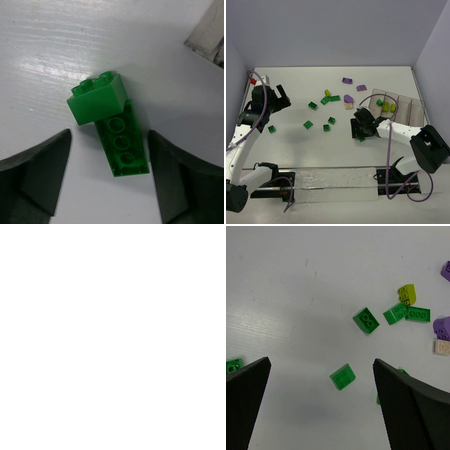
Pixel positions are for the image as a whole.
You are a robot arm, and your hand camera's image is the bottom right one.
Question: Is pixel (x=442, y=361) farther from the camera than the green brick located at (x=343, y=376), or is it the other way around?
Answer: pixel (x=442, y=361)

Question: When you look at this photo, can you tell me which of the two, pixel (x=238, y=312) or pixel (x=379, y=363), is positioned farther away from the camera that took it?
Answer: pixel (x=238, y=312)

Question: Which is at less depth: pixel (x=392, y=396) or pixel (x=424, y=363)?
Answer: pixel (x=392, y=396)

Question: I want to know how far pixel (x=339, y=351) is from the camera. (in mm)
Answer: approximately 376mm

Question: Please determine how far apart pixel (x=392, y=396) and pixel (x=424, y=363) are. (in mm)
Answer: approximately 382mm

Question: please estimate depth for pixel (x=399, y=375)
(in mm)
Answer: approximately 109mm

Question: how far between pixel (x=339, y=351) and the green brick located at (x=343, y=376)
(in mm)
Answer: approximately 52mm

